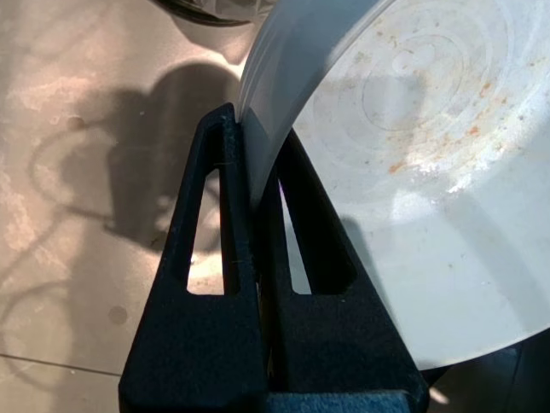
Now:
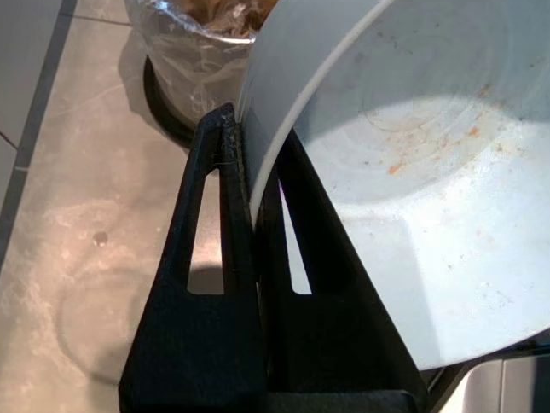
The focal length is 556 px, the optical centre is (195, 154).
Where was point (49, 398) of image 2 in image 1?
[32, 290]
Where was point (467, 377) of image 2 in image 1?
hidden
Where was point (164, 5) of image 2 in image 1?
out of view
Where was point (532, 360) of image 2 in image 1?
out of view
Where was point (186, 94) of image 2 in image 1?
out of view
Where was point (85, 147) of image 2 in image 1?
[50, 12]
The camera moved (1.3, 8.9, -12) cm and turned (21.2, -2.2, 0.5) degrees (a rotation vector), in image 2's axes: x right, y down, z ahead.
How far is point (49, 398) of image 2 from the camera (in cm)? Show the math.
In image 1: (32, 290)
Lens distortion: small
Without the rotation = (32, 290) rotated by (-21.2, 2.2, -0.5) degrees = (30, 541)
Parallax in y = 541 - 398 = 143 px
Pixels from centre = 541 - 154 = 387 px
Depth = (focal length · move down - pixels from centre · move ahead) / parallax = (556 · 8.9 - 387 · (-12)) / 143 = (4948.4 - (-4644)) / 143 = 9592.4 / 143 = 67.1 cm
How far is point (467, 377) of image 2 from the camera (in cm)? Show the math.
In image 1: hidden, so can't triangulate
Estimated depth ≈ 45.0 cm
